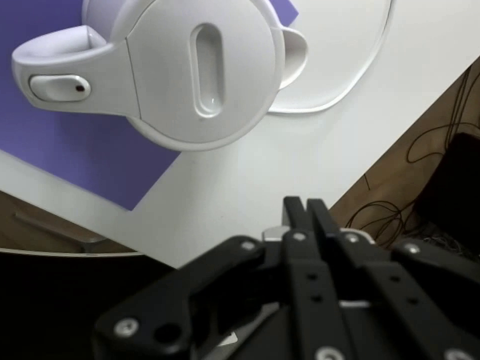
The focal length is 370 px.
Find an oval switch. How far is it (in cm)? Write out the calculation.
Pixel: (60, 88)
Opposite edges: (30, 88), (90, 88)
Size in the image = 90 - 30 = 60 px
True size: about 3.9 cm
Depth = focal length * true size / size in the image = 370 * 3.9 / 60 = 24.1 cm
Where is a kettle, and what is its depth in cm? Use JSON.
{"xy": [238, 75], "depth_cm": 24.9}
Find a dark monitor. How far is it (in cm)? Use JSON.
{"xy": [33, 305], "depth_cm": 103.0}
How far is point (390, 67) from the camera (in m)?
0.532
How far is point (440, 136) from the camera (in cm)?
182.1
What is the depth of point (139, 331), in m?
0.084
